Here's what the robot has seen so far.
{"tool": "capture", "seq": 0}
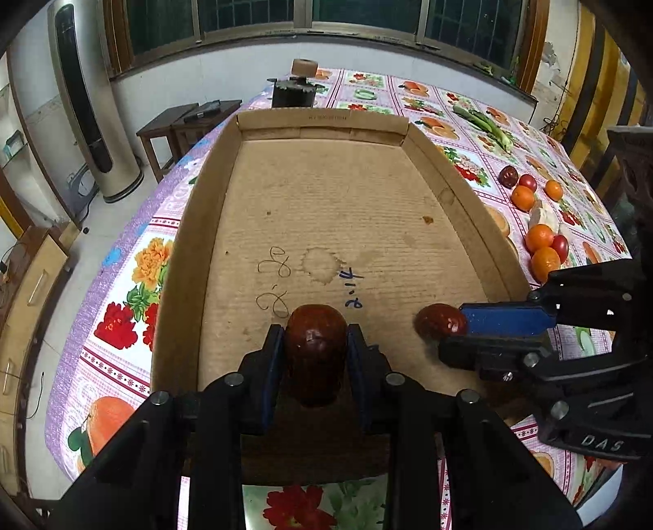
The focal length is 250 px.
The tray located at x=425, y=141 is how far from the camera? 0.227 meters
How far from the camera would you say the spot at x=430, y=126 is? 0.338 meters
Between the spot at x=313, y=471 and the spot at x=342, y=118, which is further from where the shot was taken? the spot at x=342, y=118
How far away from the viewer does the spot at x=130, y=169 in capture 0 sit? 1.365 meters
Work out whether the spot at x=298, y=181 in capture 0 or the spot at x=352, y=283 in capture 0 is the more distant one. the spot at x=298, y=181 in capture 0
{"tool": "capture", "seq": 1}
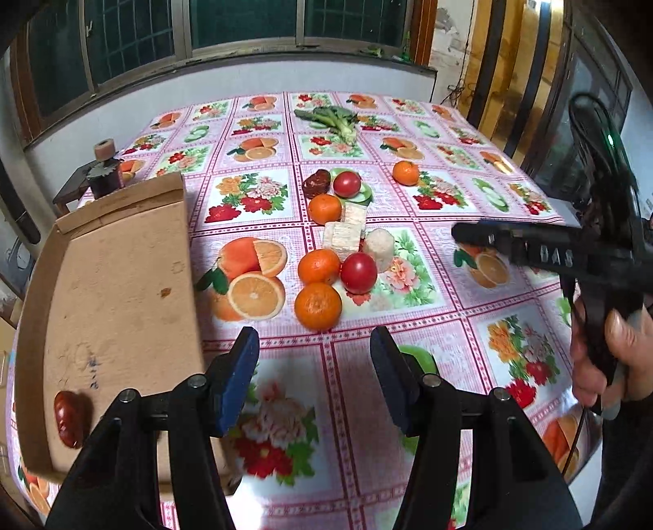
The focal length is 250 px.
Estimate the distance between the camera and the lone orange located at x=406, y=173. 0.292 meters
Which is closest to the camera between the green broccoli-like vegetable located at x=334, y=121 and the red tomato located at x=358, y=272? the red tomato
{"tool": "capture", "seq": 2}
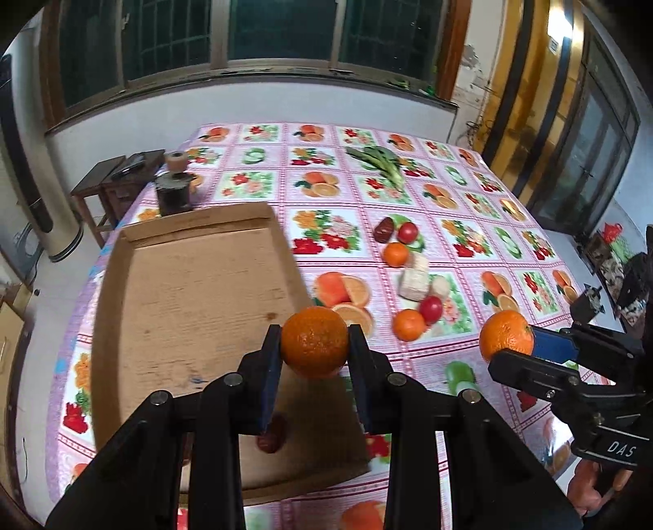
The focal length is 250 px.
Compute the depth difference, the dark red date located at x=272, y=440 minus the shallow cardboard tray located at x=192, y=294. -0.094 meters
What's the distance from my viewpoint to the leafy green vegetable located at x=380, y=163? 0.479 meters
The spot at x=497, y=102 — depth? 0.984 meters
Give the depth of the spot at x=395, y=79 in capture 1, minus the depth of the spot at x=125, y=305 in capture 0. 0.915 meters
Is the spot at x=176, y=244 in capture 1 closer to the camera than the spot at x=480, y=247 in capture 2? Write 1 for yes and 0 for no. 1
